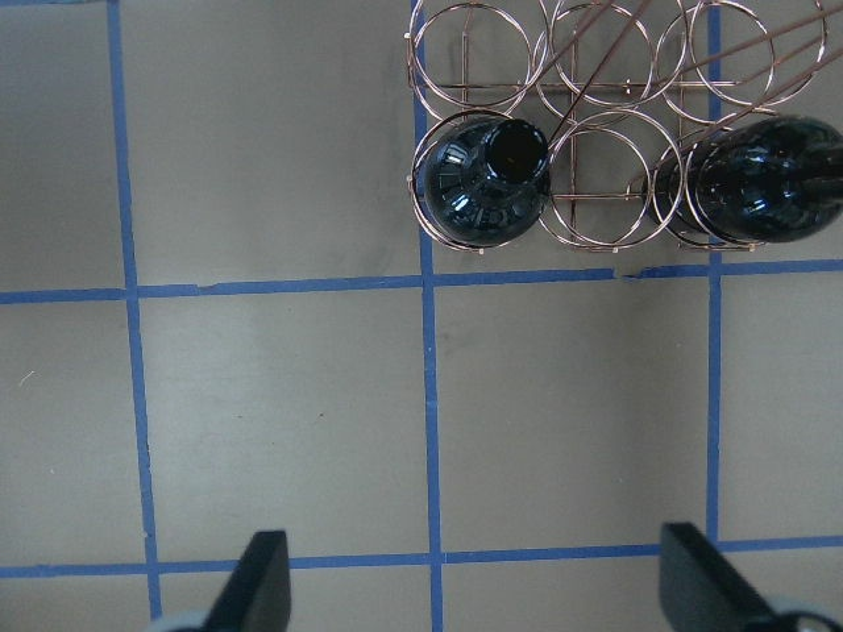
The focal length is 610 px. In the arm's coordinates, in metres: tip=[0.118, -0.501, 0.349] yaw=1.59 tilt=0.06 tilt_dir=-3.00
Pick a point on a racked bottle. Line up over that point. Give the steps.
Racked bottle: pixel (488, 178)
Spot straight below the gripper: (443, 370)
Error right in the picture ~ 0.015 m
Error up in the picture ~ 0.112 m
Picture right, in the arm's axes = (cos(yaw), sin(yaw)) = (cos(1.59), sin(1.59)) = (-0.019, 1.000)
Picture up, in the arm's axes = (-sin(yaw), cos(yaw)) = (-1.000, -0.019)
Move = error right * picture right + error up * picture up = 0.015 * (-0.019, 1.000) + 0.112 * (-1.000, -0.019) = (-0.112, 0.013) m
New position = tip + move = (0.118, -0.501) + (-0.112, 0.013) = (0.006, -0.488) m
Distance to move = sqrt((-0.112)**2 + 0.013**2) = 0.113 m
Already lined up (within 0.02 m)? 0.113 >= 0.02, so no
